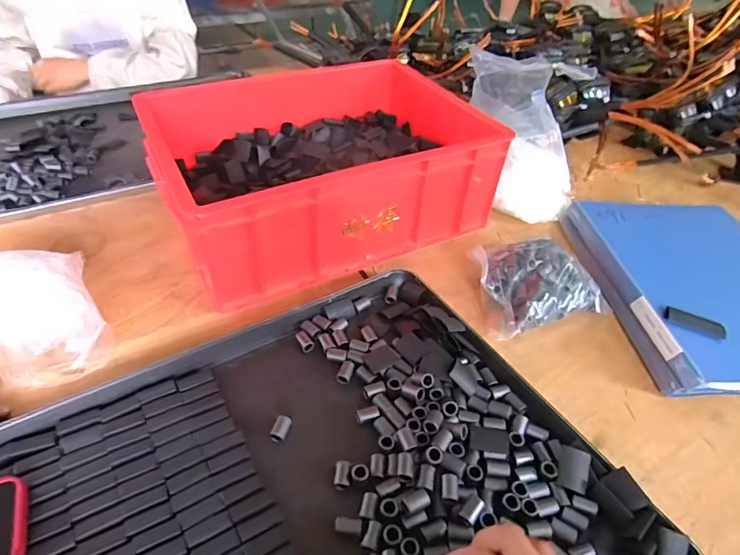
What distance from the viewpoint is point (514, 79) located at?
2.408 feet

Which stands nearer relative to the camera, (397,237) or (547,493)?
(547,493)

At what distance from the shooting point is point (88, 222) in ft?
2.105

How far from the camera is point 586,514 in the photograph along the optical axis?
14.78 inches

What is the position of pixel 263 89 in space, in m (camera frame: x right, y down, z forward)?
(-0.161, -0.284, 0.707)

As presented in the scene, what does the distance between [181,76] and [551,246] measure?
0.937 m

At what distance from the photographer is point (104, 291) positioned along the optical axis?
21.29 inches

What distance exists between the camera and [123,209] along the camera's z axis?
26.38 inches

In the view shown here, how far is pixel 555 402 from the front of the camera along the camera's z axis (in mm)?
466

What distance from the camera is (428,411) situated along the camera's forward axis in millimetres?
424

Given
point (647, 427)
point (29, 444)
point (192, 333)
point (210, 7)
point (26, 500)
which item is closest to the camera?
point (26, 500)

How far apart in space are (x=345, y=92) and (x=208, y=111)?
217 mm

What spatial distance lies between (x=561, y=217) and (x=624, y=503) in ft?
1.361

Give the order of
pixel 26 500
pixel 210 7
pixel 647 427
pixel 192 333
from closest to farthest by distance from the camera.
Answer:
1. pixel 26 500
2. pixel 647 427
3. pixel 192 333
4. pixel 210 7

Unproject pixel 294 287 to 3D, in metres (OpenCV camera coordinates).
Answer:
(-0.090, 0.012, 0.554)

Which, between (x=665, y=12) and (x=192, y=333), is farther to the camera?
(x=665, y=12)

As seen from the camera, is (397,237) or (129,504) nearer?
(129,504)

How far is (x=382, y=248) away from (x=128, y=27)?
890mm

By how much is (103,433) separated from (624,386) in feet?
1.637

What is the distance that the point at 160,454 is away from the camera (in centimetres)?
38.8

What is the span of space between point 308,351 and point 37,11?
1.065m

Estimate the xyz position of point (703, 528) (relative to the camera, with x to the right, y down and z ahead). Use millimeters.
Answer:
(275, 207, 385)

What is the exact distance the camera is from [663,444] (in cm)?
43.3
